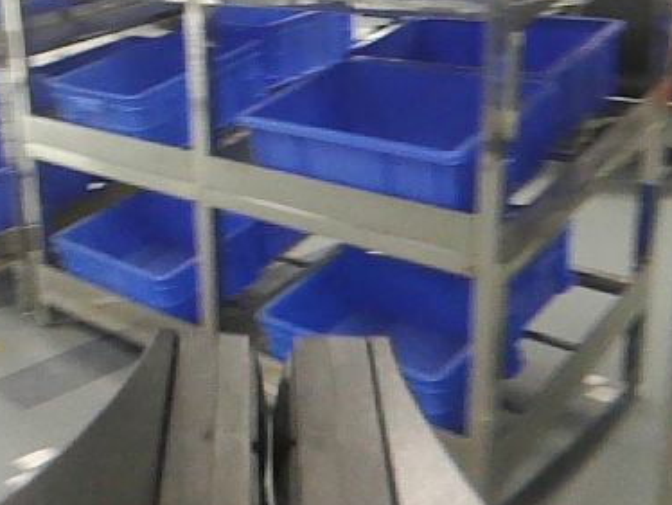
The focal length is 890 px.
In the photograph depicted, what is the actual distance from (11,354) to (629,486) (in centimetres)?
143.4

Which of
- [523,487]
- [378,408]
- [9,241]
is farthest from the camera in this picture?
[9,241]

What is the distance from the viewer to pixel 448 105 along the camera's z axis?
1752 millimetres

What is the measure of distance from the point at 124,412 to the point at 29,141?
7.121 feet

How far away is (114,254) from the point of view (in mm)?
2248

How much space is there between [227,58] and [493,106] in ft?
2.787

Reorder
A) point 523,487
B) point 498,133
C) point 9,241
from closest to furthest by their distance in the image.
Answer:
point 498,133
point 523,487
point 9,241

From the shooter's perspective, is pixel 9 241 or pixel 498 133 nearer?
pixel 498 133

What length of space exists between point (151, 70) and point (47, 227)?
490mm

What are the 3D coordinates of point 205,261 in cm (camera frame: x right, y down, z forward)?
(-26.9, 1.9, 182.8)

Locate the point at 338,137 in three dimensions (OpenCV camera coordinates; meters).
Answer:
(0.005, -0.195, 1.502)

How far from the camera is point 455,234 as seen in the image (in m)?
1.451

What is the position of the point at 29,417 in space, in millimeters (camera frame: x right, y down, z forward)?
(-670, 363, 1922)

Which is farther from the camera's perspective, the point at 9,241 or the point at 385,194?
the point at 9,241

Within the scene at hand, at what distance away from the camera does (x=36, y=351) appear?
2.207m

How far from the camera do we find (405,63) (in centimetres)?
177.9

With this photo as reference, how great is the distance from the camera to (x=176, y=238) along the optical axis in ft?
7.611

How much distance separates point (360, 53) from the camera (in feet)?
6.156

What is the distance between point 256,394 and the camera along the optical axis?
9.6 centimetres

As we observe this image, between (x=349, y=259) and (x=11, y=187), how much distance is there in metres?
1.000

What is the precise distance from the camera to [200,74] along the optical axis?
169.4cm

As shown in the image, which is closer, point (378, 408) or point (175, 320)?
point (378, 408)
